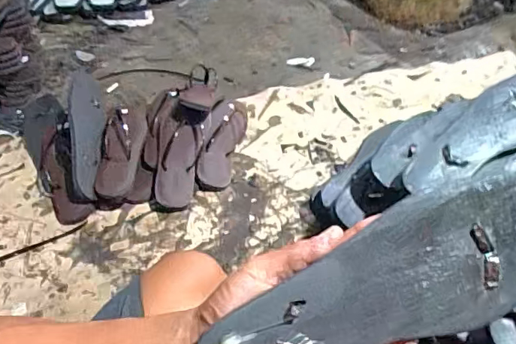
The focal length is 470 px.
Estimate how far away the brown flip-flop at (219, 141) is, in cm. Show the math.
Edges: (234, 100), (208, 191)
Physical span ~ 19.6 cm
Span in the image = sqrt((234 - 208)**2 + (191 - 100)**2) = 95 px
Depth = focal length * physical span / span in the image = 470 * 19.6 / 95 = 97.0 cm
